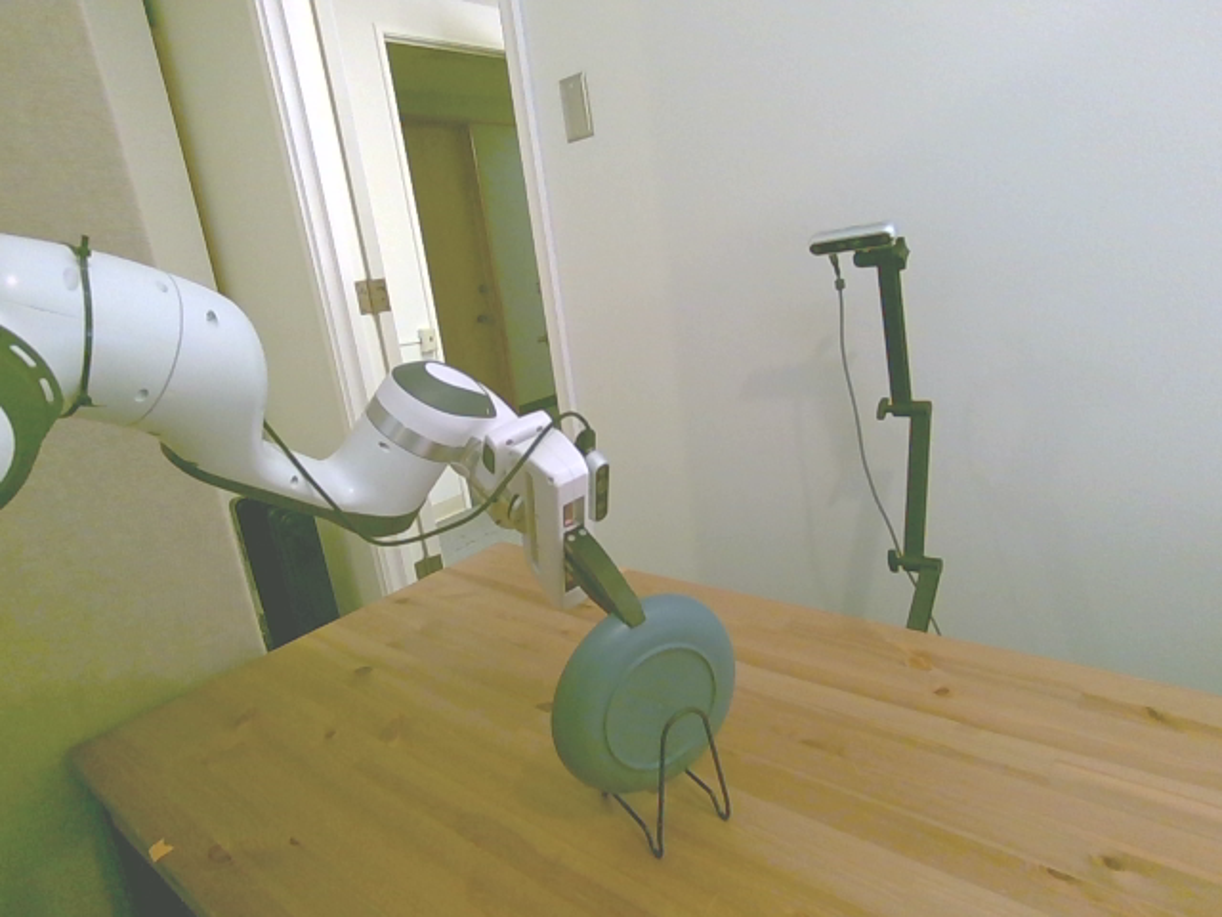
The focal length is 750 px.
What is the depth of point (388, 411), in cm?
68.1
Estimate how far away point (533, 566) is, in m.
0.767
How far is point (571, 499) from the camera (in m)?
0.667
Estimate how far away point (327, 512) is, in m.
0.681
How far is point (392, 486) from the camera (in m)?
0.698
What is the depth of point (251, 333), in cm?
53.7
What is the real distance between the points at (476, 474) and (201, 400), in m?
0.271
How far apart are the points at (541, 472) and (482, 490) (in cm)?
11.5
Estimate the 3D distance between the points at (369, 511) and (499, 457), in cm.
13.6
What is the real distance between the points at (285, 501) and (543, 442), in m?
0.227
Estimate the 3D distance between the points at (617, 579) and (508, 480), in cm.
13.7
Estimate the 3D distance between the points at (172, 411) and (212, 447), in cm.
5.5
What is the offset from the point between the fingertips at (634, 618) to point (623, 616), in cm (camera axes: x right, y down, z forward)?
-1.0, -0.3, -0.8
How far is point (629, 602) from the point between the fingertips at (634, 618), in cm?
1.4
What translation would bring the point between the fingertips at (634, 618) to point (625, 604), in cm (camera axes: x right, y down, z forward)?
-0.8, -1.2, -0.2
